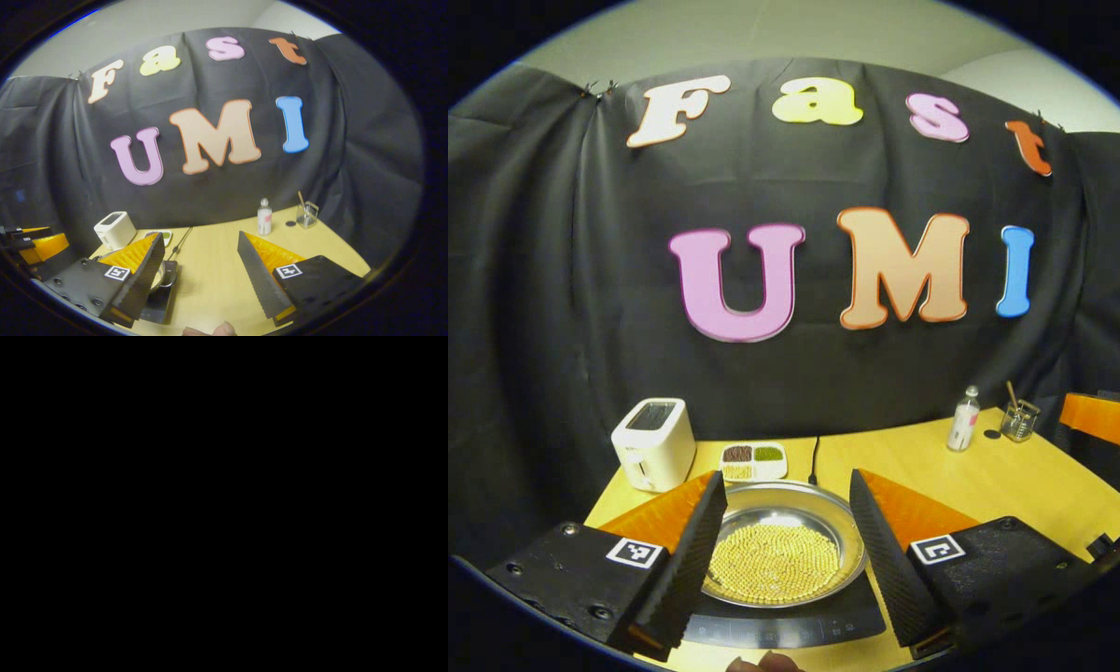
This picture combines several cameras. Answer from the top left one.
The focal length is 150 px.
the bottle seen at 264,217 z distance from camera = 58.1 centimeters
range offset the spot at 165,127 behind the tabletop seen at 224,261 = 14.3 centimeters
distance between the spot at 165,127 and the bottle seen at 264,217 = 61.7 centimeters
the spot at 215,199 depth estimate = 71.5 centimeters
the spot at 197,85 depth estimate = 58.6 centimeters
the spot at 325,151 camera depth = 70.6 centimeters
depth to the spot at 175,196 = 69.3 centimeters
